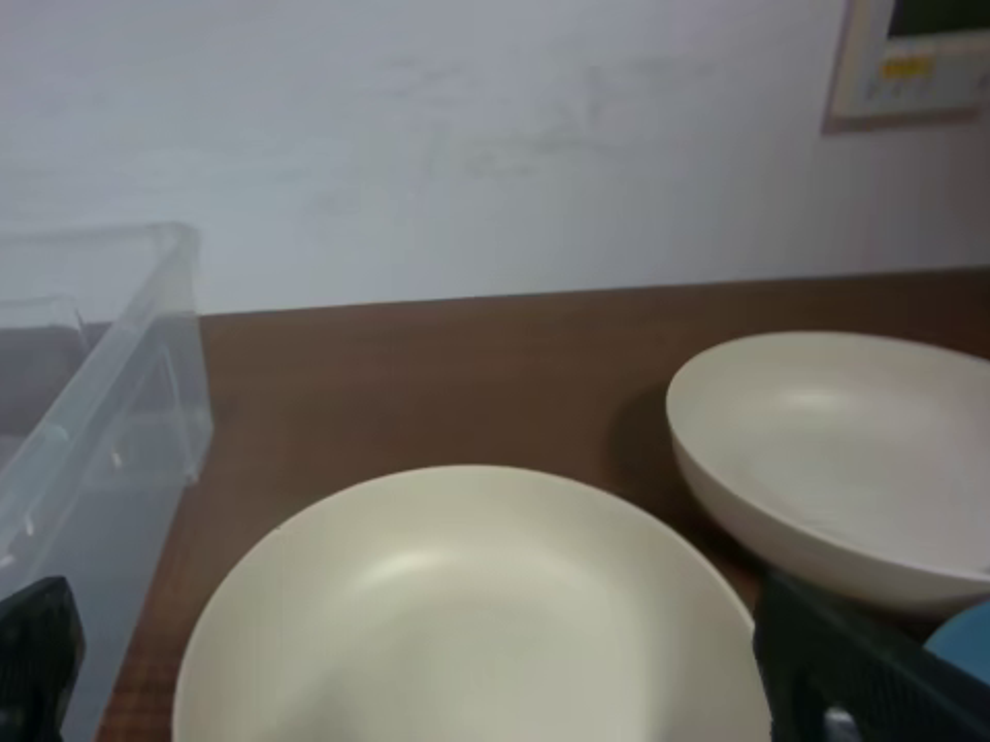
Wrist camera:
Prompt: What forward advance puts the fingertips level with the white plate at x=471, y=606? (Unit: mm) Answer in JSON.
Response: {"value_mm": 167}

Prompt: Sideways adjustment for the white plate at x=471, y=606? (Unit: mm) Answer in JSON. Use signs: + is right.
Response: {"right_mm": 31}

